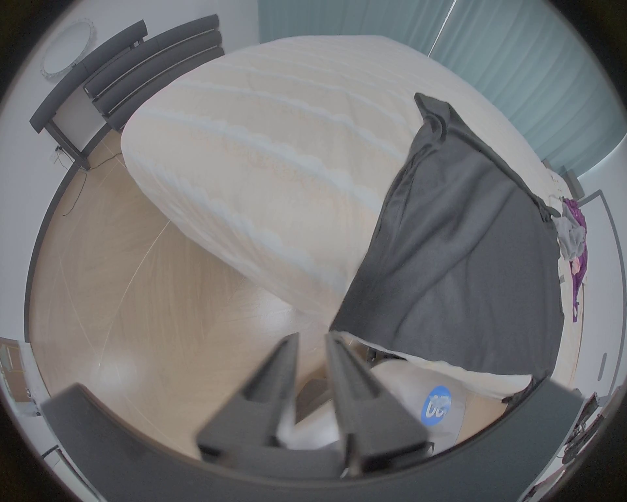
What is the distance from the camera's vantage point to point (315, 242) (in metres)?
0.128

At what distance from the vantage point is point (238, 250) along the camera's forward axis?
18.5 centimetres

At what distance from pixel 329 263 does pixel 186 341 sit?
0.608 meters

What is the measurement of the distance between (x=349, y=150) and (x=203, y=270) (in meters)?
0.570

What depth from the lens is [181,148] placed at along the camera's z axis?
138mm

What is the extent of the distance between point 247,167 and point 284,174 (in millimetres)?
35

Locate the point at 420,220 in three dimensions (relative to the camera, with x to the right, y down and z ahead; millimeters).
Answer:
(96, -27, 134)

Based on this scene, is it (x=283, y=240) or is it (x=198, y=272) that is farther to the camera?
(x=198, y=272)

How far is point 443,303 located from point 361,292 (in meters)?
0.078

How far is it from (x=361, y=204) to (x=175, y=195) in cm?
21.5

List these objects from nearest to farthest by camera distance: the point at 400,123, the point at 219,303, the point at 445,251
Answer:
the point at 445,251 → the point at 400,123 → the point at 219,303

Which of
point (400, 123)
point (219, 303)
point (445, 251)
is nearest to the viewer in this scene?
point (445, 251)

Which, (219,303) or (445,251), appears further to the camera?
(219,303)

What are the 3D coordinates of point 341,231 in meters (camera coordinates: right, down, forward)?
(0.022, -0.015, 0.129)

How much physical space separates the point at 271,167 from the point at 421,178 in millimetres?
148

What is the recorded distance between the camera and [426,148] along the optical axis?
0.163 metres

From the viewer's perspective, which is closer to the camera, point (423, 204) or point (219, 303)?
point (423, 204)

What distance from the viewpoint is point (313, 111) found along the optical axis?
158mm

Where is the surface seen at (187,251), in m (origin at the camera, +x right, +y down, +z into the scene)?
(-0.447, 0.004, 0.519)

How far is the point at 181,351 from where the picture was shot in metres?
0.427

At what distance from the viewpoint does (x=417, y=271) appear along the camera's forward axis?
12.5cm

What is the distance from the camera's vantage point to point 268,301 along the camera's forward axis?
515mm

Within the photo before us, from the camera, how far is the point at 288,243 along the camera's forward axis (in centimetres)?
13.2
